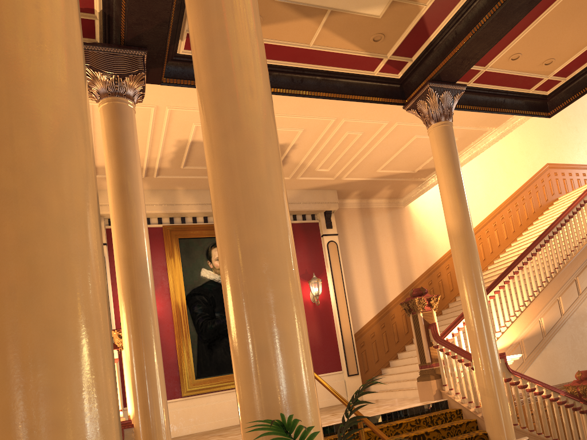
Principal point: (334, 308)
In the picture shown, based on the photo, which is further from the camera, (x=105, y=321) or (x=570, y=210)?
(x=570, y=210)

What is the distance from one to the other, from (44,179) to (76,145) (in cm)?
14

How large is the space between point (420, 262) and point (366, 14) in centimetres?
757

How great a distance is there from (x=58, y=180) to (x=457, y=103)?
25.2 ft

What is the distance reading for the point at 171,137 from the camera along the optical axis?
26.1 ft

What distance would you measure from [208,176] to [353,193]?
9.83 meters

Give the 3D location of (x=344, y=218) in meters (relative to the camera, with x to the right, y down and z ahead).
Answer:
(0.26, -2.19, 12.09)

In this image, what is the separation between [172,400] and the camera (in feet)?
31.2

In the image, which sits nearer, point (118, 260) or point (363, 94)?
point (118, 260)

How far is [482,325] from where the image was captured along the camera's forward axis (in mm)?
6606

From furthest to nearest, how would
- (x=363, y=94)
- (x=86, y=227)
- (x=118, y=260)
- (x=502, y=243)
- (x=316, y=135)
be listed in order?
(x=502, y=243) > (x=316, y=135) > (x=363, y=94) > (x=118, y=260) > (x=86, y=227)

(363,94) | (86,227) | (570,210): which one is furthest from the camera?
(570,210)

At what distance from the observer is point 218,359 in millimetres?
9997

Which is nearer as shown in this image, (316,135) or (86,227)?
(86,227)

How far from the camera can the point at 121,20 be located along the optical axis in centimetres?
492

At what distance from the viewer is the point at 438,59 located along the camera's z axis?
6596mm

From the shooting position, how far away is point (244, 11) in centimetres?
231

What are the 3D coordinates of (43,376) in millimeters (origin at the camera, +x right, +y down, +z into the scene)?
(-578, 135, 998)

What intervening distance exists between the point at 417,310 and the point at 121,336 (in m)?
4.25

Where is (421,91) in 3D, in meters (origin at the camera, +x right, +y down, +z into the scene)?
(1.19, -3.04, 6.96)

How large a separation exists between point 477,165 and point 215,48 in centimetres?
1311

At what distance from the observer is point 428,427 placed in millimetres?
6906

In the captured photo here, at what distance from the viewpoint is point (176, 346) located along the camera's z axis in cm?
971
